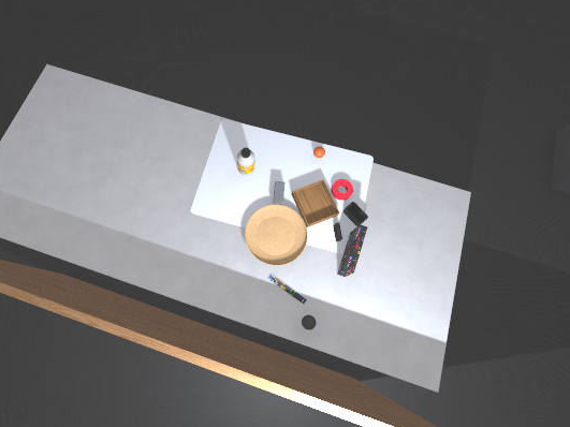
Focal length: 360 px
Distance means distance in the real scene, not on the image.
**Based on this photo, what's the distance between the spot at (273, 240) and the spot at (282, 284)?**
14.1 cm

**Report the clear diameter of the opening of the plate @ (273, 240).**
19.5 cm

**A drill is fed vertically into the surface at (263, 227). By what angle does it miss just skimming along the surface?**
89 deg

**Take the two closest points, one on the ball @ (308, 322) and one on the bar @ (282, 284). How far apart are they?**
3.4 cm

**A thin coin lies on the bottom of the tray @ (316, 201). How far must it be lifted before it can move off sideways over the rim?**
2.7 cm

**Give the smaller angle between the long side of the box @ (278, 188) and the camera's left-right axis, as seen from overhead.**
86 deg

